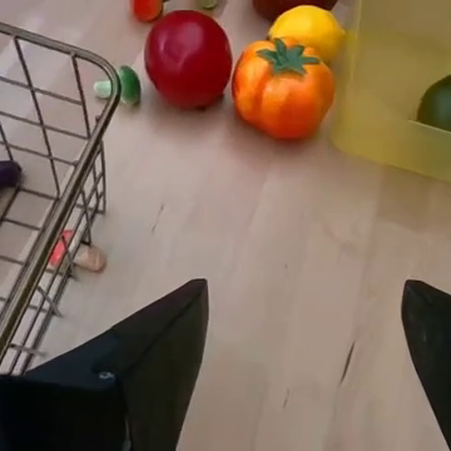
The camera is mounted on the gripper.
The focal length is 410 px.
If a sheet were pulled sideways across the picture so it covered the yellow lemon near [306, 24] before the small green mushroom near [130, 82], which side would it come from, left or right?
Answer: right
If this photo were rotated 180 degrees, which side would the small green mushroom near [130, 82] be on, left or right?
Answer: right
